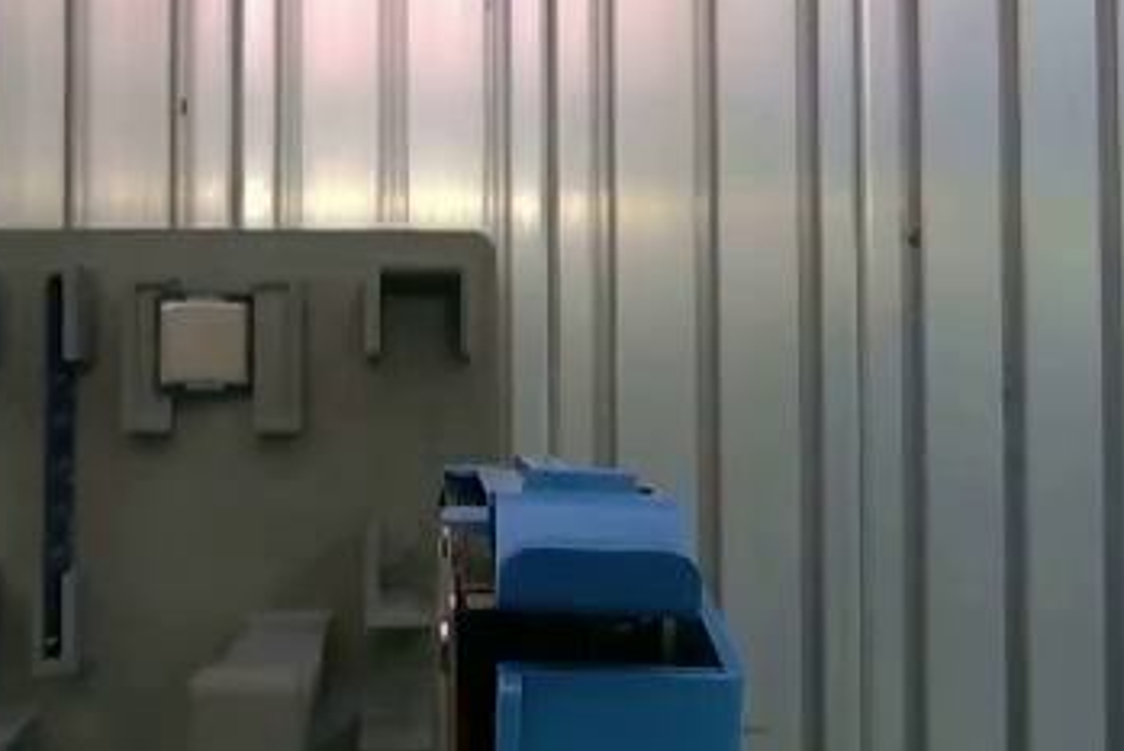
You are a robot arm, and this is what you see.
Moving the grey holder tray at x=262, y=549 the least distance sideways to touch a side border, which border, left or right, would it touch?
Left.
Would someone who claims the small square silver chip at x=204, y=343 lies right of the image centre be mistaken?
Yes.
